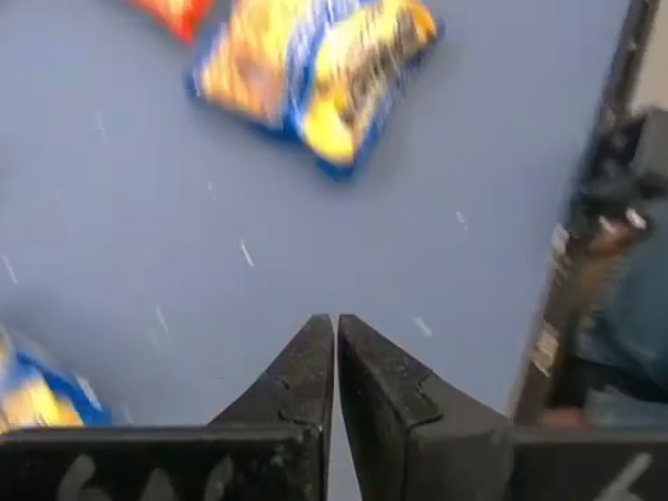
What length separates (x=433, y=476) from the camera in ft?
0.169

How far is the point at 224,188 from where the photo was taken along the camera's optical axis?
275mm

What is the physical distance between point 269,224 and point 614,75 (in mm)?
264

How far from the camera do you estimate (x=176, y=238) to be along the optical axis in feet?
0.871

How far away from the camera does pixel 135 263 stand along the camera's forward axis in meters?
0.259

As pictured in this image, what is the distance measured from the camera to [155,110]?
27.6cm

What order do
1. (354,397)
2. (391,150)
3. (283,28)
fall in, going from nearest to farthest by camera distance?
(354,397) < (283,28) < (391,150)

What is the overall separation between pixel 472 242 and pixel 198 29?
22.5 cm

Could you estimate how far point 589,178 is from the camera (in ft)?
0.999

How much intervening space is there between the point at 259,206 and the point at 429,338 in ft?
0.433

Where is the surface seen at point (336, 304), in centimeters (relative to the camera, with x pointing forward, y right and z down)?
(27.5, 0.0, 3.3)

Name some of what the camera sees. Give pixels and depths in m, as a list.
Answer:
- yellow-blue packet (317,63): 0.261 m

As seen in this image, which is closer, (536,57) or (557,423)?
(557,423)

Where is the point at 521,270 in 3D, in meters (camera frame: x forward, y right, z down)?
(0.298, 0.118, 0.013)

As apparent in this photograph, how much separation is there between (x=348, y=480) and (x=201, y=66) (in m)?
0.257

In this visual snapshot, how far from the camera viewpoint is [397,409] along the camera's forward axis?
0.063m

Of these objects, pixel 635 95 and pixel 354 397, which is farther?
pixel 635 95

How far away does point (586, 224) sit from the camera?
301mm
